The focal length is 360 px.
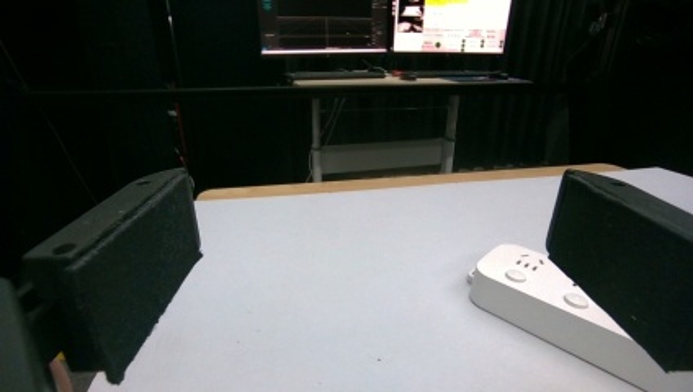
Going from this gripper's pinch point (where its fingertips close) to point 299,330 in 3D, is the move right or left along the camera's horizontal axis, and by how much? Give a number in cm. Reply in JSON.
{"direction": "left", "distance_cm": 4.5}

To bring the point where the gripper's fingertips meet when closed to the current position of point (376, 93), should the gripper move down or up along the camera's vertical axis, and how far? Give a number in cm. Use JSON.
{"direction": "up", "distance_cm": 38.1}

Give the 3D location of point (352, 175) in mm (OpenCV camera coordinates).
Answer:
(33, -125, 2134)

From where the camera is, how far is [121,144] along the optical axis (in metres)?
1.365

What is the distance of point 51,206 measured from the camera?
1.141 meters

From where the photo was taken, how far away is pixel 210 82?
2.023 m

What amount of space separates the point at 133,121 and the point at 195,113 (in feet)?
2.316

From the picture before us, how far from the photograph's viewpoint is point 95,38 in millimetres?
1288

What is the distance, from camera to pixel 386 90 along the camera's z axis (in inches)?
52.29

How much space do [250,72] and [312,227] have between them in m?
1.830

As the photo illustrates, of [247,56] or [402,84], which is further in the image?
[247,56]

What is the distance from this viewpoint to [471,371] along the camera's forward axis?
23.4cm

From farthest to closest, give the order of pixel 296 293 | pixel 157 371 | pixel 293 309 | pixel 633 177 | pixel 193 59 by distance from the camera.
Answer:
pixel 193 59 → pixel 633 177 → pixel 296 293 → pixel 293 309 → pixel 157 371

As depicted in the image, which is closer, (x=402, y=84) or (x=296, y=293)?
(x=296, y=293)

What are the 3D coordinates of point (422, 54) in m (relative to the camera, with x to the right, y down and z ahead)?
(0.400, -0.749, 1.869)

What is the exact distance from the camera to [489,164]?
2555 mm

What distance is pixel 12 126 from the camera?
100.1 centimetres

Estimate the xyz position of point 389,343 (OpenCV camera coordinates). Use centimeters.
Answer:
(3.1, 10.7, 25.7)

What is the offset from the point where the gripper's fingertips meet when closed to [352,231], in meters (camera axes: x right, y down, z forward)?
(-0.003, 0.039, 0.311)

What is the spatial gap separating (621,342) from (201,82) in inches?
86.15

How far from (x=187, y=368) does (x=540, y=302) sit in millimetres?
250

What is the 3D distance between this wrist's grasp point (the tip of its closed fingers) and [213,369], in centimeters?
19.5

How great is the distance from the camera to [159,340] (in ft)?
0.853

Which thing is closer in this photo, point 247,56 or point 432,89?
point 432,89

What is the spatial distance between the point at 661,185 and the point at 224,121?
6.509 feet

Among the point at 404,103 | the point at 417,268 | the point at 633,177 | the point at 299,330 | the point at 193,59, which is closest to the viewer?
the point at 299,330

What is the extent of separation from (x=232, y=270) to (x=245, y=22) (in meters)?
1.931
